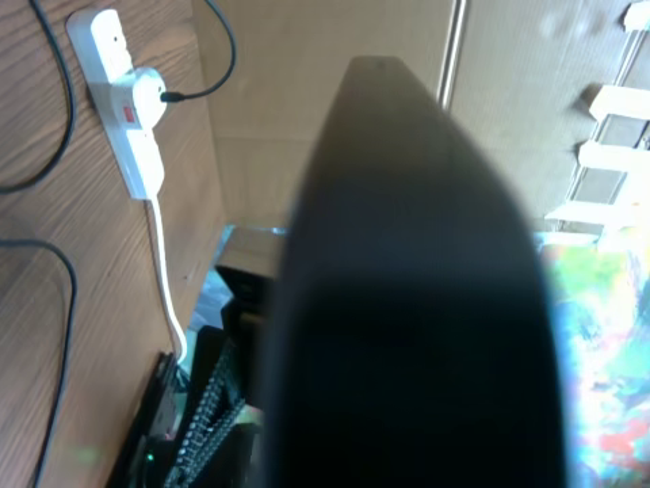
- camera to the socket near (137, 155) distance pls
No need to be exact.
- 0.49 m
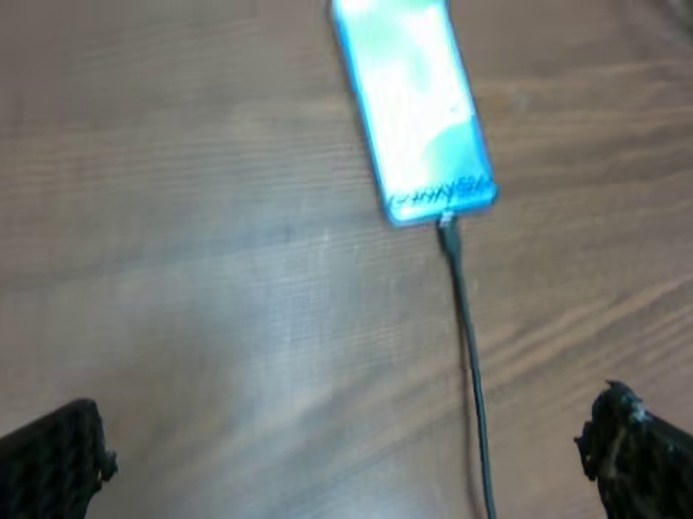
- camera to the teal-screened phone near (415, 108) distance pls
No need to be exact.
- 0.29 m
